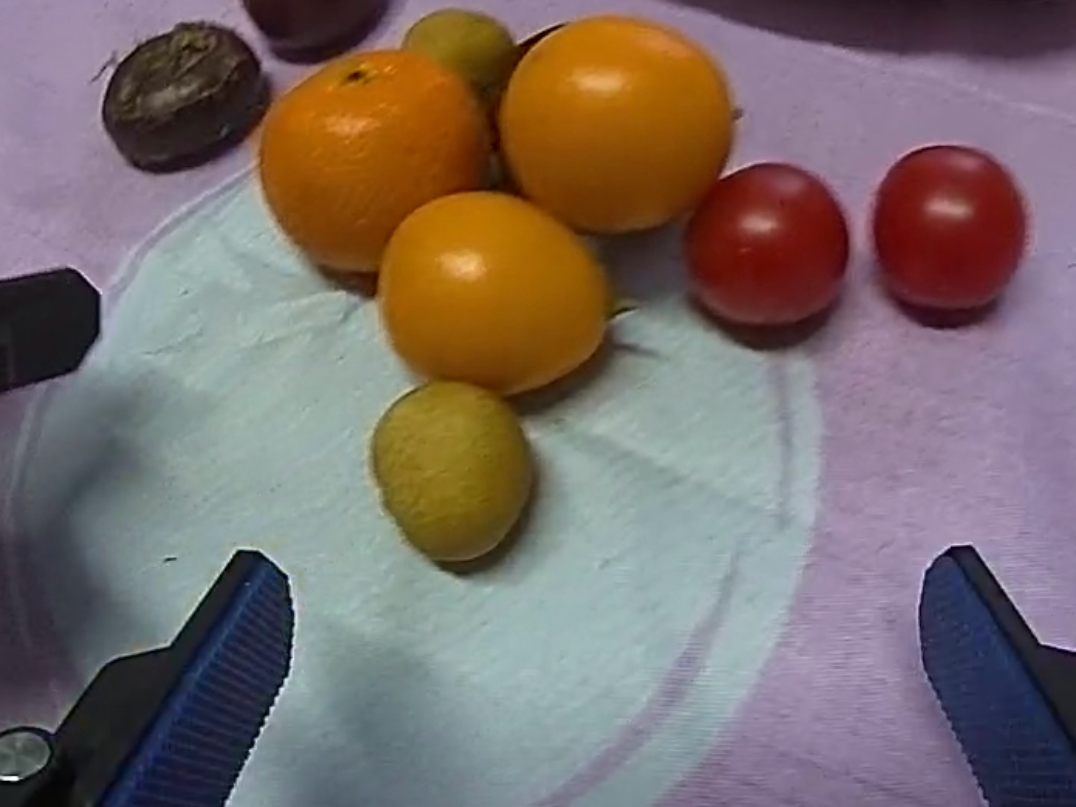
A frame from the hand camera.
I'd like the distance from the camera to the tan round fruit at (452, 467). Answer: approximately 136 mm
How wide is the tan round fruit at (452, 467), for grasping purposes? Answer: approximately 24 mm
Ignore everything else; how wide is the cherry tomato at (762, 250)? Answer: approximately 28 mm
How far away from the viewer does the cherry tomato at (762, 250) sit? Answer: approximately 156 mm
